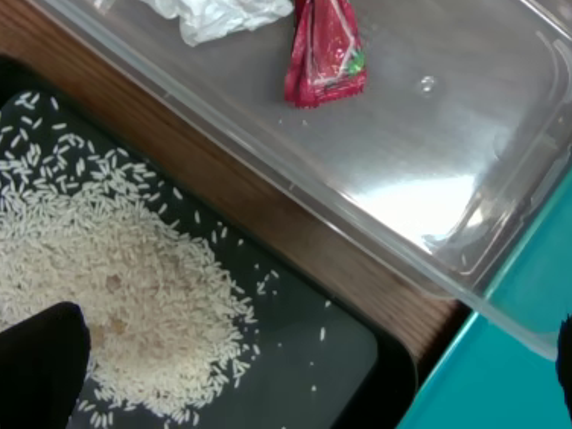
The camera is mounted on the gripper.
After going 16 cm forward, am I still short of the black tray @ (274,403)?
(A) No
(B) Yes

A

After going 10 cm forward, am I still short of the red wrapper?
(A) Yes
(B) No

A

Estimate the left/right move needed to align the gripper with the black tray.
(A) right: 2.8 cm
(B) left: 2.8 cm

B

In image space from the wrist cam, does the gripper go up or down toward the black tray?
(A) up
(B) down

B

